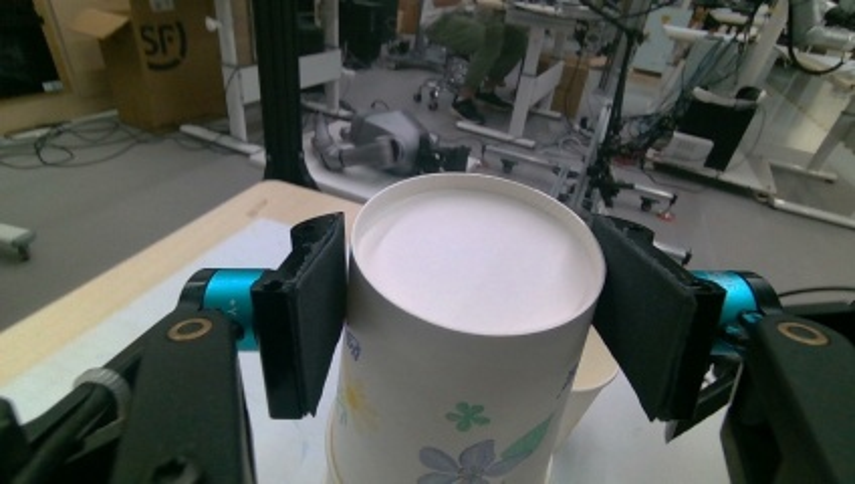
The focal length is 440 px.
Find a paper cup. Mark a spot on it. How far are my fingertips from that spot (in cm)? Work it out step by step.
Where the fingertips would meet: pixel (464, 270), depth ~ 11.4 cm
Paper cup: pixel (478, 267), depth ~ 8.8 cm
Forward = object depth - fingertip depth = 8.8 - 11.4 = -2.6 cm
Right of the fingertips ~ 0.1 cm
Down from the fingertips ~ -0.2 cm
Straight-line distance = sqrt(forward**2 + right**2 + down**2) = sqrt((-2.6)**2 + 0.1**2 + (-0.2)**2) = 2.6 cm
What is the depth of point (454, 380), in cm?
7.5
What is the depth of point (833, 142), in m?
2.607
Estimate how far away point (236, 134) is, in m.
2.061
